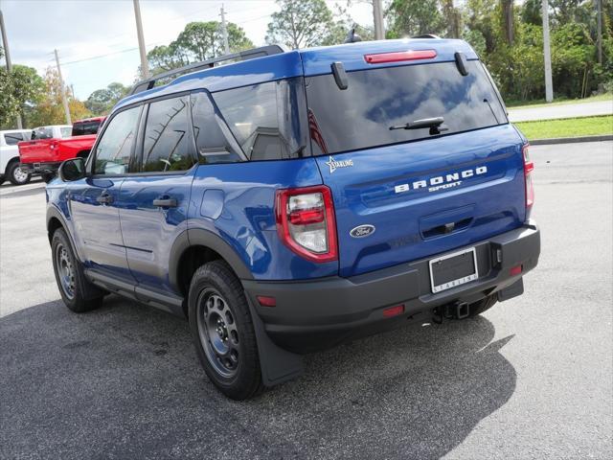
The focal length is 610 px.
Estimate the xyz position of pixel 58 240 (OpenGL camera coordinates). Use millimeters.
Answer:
(-2414, -98, -5914)

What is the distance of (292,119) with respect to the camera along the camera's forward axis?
3.04 meters

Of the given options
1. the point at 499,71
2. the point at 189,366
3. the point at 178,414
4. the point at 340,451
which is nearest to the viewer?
the point at 340,451

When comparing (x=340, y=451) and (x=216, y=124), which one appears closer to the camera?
(x=340, y=451)

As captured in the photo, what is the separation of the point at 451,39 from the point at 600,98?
35959mm

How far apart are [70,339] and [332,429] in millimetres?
2816

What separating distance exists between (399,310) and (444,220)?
56 centimetres

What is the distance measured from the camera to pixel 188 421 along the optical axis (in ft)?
11.2

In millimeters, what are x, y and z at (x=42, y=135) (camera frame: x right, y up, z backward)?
(-9306, 3327, -21391)

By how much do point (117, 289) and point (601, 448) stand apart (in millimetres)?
3576

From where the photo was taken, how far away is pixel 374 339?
14.1 ft

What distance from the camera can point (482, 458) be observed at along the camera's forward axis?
278 centimetres

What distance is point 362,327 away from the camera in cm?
307

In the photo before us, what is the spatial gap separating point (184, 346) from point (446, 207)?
2363mm

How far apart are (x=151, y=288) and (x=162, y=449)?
1.46 meters

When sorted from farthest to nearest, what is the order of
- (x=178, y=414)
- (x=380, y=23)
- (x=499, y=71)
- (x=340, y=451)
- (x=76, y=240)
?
(x=499, y=71) → (x=380, y=23) → (x=76, y=240) → (x=178, y=414) → (x=340, y=451)

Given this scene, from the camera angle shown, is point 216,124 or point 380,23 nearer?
point 216,124

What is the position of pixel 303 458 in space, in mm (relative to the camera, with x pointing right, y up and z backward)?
(-16, -1101, -2924)

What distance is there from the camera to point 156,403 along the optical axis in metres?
3.66

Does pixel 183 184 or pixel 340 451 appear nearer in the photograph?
pixel 340 451

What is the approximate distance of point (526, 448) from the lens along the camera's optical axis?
282 cm

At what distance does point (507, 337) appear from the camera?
414cm

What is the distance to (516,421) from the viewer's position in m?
3.07
